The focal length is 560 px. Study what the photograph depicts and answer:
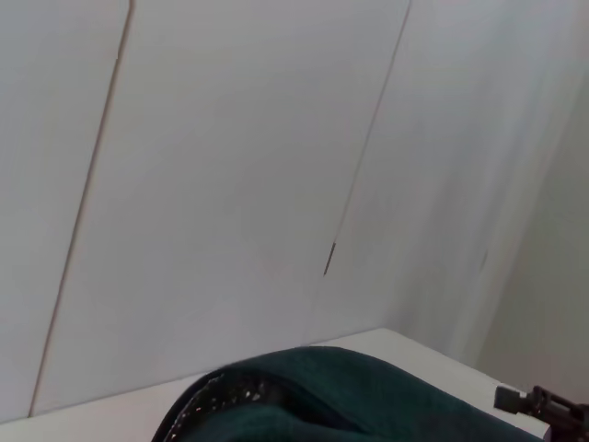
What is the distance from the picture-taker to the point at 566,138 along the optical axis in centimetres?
164.2

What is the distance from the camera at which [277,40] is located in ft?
1.676

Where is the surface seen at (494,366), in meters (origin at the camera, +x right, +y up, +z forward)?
(0.643, -0.447, 1.762)

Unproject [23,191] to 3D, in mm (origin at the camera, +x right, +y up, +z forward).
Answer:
(-173, 21, 370)

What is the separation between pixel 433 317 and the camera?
1.190 meters

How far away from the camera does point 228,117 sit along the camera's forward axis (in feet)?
1.620

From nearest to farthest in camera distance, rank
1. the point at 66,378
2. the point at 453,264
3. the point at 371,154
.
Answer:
the point at 66,378 < the point at 371,154 < the point at 453,264

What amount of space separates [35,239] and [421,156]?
60.4 cm

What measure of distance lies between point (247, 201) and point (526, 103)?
2.887 feet

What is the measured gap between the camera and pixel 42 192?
1.249 ft

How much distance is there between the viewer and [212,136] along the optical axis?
1.595 ft

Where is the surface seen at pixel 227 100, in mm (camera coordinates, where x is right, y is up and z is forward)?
(-52, 107, 487)

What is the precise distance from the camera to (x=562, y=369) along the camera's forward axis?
1.662 metres

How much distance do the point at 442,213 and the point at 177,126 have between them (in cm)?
67.1

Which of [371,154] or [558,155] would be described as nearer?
[371,154]

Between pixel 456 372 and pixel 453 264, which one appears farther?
pixel 453 264

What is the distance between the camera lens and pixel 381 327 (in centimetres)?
97.3

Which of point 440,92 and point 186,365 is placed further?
point 440,92

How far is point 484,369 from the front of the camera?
1778 millimetres

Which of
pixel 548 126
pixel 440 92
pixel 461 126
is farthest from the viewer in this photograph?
pixel 548 126

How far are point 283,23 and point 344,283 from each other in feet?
1.306

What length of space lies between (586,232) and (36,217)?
160.9 cm

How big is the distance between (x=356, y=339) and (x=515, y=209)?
30.89 inches
